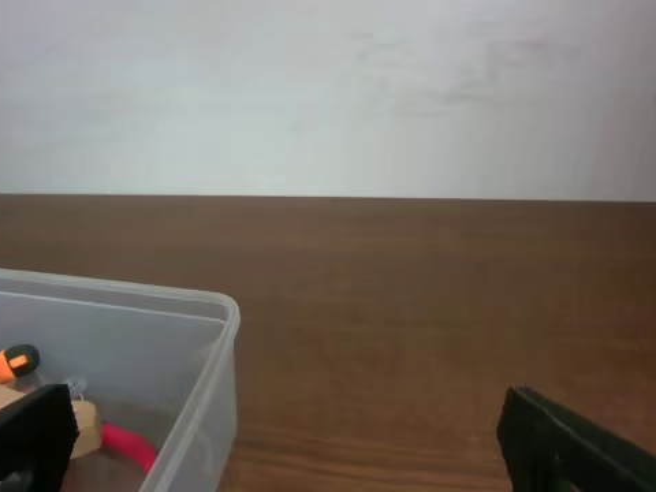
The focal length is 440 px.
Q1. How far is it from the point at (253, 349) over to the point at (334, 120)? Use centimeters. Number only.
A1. 34.8

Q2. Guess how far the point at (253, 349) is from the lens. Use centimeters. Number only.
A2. 36.0

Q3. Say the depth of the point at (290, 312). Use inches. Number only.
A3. 15.9

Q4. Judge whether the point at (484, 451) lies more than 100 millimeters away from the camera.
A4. Yes.

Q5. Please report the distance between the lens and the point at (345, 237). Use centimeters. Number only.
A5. 53.1

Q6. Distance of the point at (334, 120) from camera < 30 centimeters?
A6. No.

